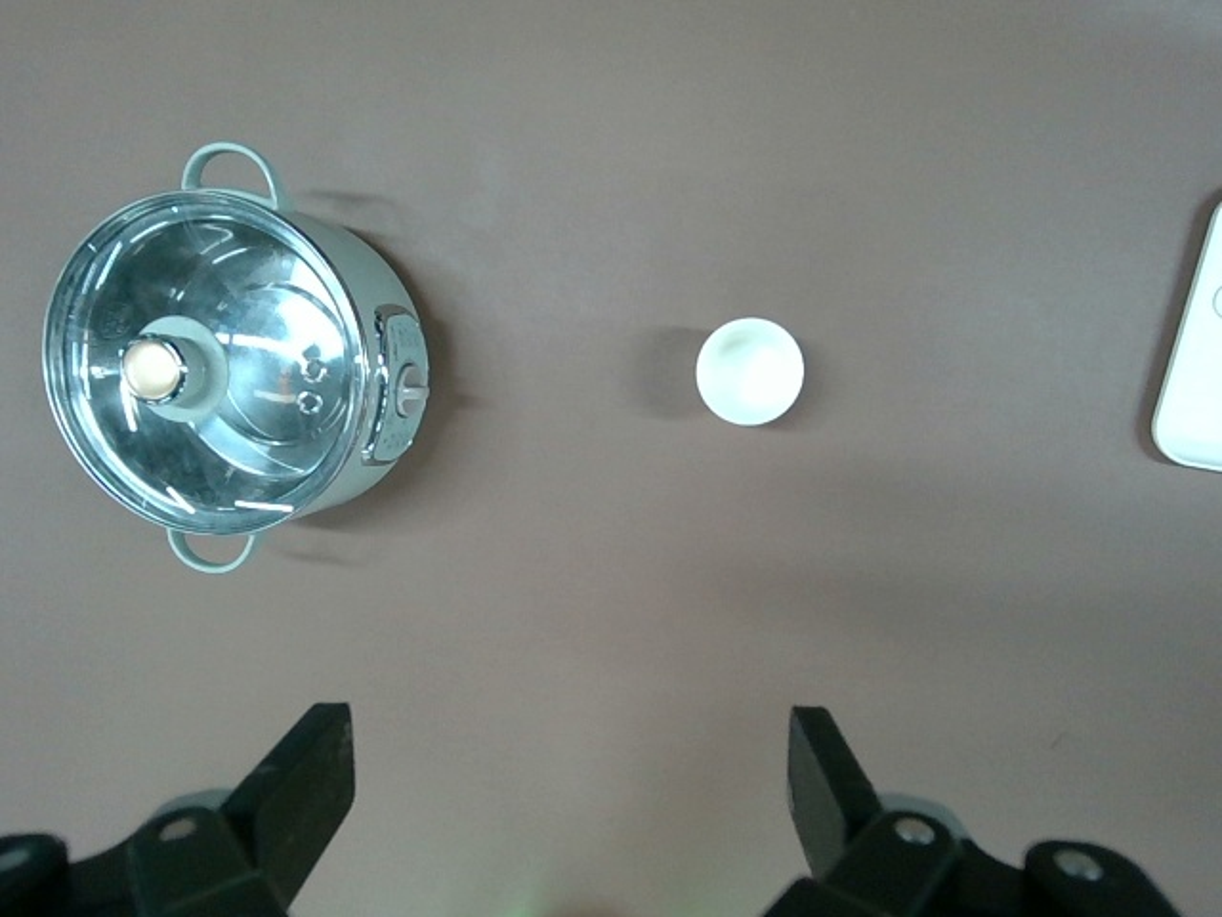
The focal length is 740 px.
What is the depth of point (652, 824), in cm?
68.6
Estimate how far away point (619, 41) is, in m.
0.589
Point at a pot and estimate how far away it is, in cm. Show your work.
Pixel: (222, 352)
Opposite edges: (120, 212), (339, 503)
Apparent size = √((339 - 120)² + (503 - 212)²) = 364 px
True size ≈ 24.8 cm
Distance = focal length × true size / apparent size = 740 × 24.8 / 364 = 50.4 cm
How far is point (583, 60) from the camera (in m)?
0.593
